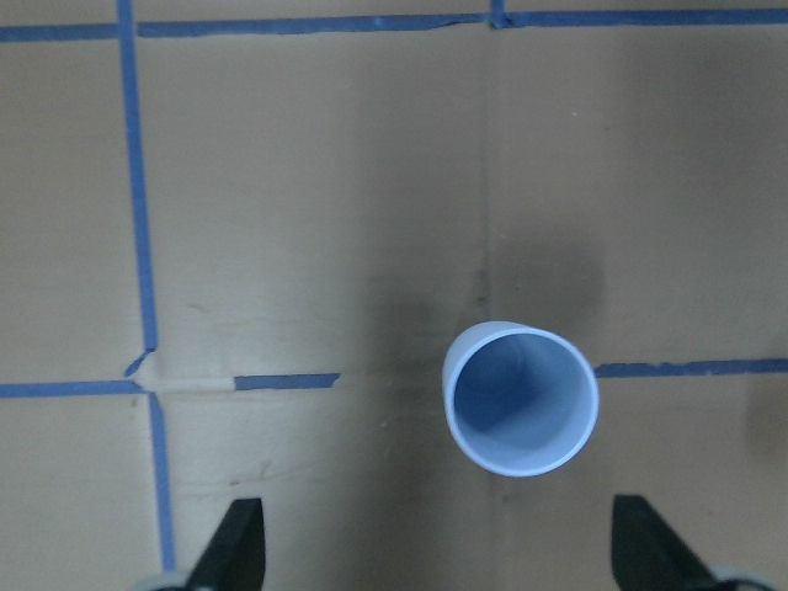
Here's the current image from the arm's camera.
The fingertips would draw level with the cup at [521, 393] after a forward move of 0.227 meters.
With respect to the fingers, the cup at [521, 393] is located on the right.
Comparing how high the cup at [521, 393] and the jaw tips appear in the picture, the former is higher.
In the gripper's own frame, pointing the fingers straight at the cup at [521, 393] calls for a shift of 0.072 meters right and 0.032 meters down.
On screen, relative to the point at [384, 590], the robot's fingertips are higher.
